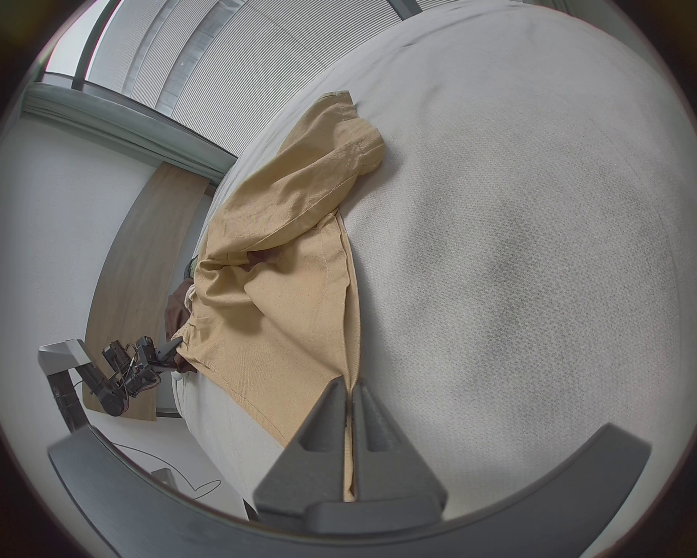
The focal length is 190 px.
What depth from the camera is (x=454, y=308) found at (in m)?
0.09

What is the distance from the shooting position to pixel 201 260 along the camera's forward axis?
192 mm

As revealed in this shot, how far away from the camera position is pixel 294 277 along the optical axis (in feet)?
0.54

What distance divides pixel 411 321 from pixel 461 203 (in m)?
0.08

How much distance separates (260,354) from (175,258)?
109.7 cm

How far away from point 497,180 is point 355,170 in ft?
0.36

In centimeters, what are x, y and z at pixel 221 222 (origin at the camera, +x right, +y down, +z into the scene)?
(-14.2, -6.4, 18.3)

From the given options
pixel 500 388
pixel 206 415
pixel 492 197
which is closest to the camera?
pixel 500 388

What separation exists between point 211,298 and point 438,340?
0.715ft

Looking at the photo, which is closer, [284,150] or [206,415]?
[284,150]

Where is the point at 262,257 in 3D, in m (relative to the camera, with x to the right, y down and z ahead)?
(-0.098, -0.025, 0.204)

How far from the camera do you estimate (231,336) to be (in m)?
0.22

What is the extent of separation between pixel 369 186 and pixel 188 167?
1511 millimetres

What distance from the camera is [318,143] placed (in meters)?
0.18

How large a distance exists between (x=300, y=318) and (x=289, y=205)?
0.11 meters

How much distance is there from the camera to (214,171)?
1.03m

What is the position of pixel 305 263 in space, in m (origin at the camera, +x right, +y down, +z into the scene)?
(-0.037, -0.014, 0.161)

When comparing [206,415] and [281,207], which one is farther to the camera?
[206,415]

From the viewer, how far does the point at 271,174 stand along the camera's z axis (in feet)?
0.59

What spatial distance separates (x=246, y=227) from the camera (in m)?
0.17

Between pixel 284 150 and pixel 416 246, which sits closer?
pixel 416 246

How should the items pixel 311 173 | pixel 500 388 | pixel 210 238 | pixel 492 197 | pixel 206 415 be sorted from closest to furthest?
pixel 500 388, pixel 492 197, pixel 311 173, pixel 210 238, pixel 206 415

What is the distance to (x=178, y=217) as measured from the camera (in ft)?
2.87
